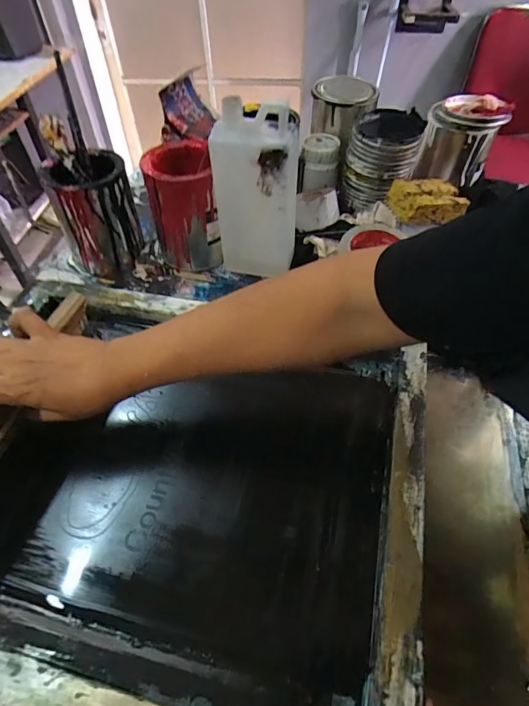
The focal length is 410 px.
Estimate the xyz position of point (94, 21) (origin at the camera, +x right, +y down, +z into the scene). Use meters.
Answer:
(-0.730, -1.424, 1.776)

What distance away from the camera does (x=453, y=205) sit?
58.5cm

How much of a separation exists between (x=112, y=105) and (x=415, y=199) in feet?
6.696

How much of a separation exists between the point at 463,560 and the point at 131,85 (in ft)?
7.687

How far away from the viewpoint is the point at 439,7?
1.592 m

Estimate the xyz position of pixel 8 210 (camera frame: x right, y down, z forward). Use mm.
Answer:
(-1096, -608, 1770)

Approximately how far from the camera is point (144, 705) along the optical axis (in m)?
0.278

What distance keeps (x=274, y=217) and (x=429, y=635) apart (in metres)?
0.513

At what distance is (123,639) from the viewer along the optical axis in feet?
1.074

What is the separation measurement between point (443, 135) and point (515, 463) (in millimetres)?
508

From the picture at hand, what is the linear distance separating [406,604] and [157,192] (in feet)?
1.678

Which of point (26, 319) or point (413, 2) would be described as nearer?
point (26, 319)

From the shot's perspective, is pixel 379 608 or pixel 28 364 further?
pixel 28 364

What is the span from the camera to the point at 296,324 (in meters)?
0.337

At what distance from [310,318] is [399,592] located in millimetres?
219

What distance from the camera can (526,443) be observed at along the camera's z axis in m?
0.456

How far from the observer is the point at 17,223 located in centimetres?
177.8

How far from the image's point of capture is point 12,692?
285 millimetres

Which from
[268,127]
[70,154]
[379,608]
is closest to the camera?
[379,608]

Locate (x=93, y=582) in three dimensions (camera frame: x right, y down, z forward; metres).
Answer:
(-0.146, 0.197, 0.355)

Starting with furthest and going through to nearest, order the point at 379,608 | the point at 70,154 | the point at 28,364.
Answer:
the point at 70,154 → the point at 28,364 → the point at 379,608

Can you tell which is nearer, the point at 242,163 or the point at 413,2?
the point at 242,163

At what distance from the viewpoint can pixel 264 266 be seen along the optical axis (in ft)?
1.935
